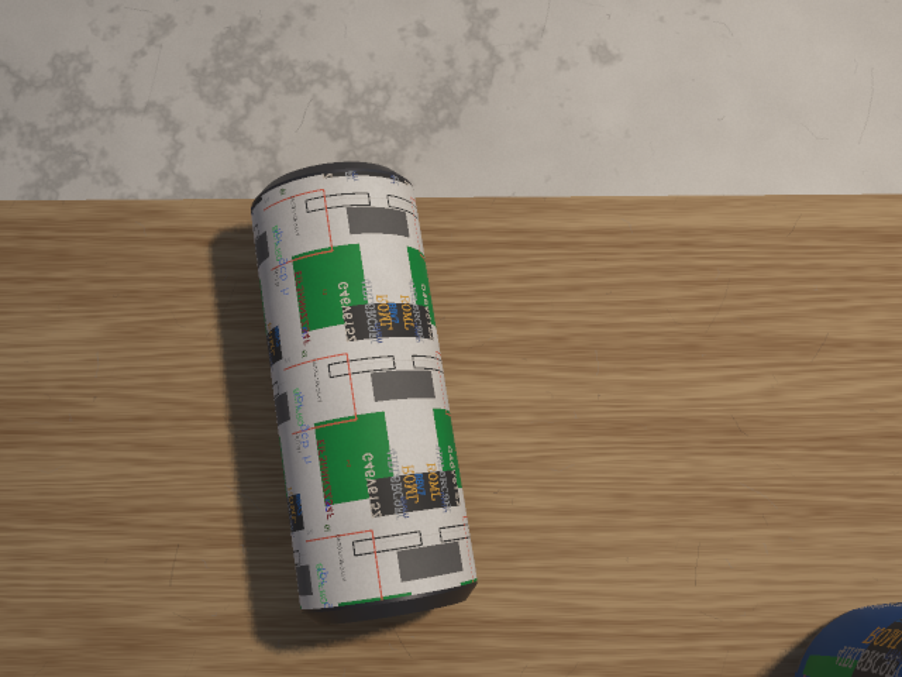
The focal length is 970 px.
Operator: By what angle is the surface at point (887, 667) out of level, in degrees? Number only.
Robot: 90
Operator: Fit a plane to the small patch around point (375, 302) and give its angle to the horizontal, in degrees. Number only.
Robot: 21
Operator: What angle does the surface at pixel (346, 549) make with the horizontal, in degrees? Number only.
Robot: 20
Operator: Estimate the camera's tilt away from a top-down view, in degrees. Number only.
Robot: 12
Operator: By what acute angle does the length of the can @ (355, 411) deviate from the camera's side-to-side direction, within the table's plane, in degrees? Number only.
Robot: 81
